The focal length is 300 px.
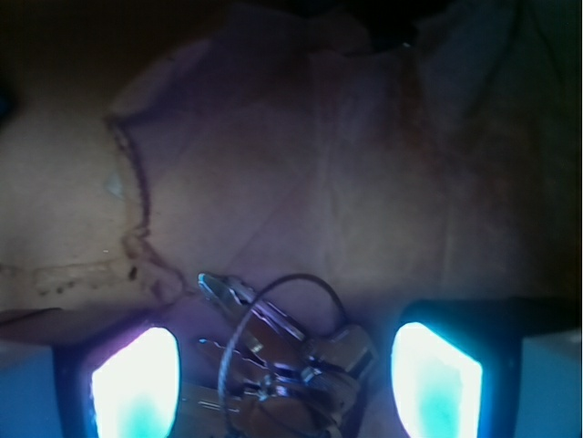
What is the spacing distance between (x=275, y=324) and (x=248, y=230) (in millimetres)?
28

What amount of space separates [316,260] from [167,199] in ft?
0.150

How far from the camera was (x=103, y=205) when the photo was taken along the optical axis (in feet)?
0.243

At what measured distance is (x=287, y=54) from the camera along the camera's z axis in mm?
81

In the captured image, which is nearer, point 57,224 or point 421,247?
point 57,224

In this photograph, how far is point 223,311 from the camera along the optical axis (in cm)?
8.3

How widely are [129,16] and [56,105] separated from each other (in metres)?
0.029

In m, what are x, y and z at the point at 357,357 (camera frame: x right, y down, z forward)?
(0.025, 0.042, 0.092)

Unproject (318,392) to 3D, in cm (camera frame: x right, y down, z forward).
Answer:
(1.2, 5.1, 8.8)

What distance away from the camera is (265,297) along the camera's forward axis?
87 millimetres

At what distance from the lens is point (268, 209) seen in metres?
0.086

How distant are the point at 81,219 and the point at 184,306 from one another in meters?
0.034

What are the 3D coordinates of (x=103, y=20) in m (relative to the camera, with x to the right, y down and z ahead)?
(-0.044, -0.051, 0.071)

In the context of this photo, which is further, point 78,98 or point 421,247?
point 421,247

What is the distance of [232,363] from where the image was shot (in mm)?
84

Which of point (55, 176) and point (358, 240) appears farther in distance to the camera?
point (358, 240)

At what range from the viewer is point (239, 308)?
8.4cm

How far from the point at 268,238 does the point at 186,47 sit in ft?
0.181

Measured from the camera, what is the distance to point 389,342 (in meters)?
0.094

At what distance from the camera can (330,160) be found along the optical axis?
8.8 cm

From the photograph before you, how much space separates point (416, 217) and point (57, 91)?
10.5cm
